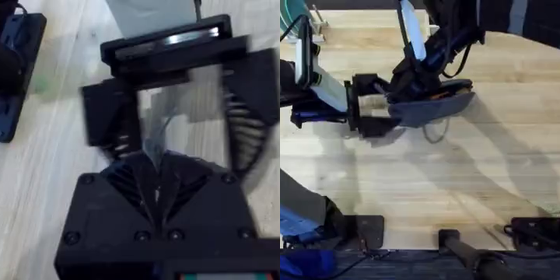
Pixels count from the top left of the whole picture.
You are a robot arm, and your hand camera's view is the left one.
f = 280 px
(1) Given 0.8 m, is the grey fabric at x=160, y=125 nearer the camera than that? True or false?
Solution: true
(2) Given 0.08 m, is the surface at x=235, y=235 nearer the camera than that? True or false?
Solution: false
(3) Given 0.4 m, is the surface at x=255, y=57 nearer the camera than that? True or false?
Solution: true
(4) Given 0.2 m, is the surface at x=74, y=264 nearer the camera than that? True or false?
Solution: true
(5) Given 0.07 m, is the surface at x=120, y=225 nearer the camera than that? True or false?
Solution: false
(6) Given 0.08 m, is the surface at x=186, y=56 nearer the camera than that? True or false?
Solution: false
